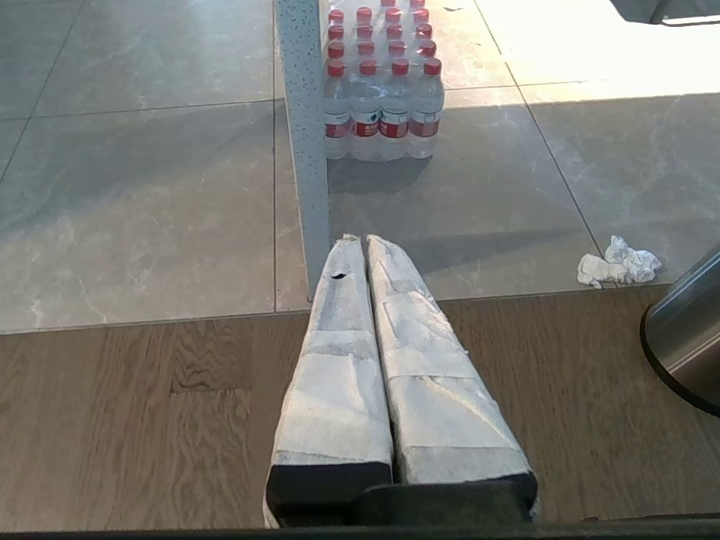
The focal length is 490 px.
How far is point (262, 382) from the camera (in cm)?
80.3
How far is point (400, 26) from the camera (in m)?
1.028
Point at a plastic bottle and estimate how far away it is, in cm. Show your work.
Location: (428, 87)
Edges: (418, 158), (433, 58)
Size in the image = √((433 - 418)² + (158 - 58)²) = 101 px
Real size ≈ 20.9 cm
Distance = focal length × real size / size in the image = 490 × 20.9 / 101 = 101.4 cm
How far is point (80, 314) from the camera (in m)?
0.888
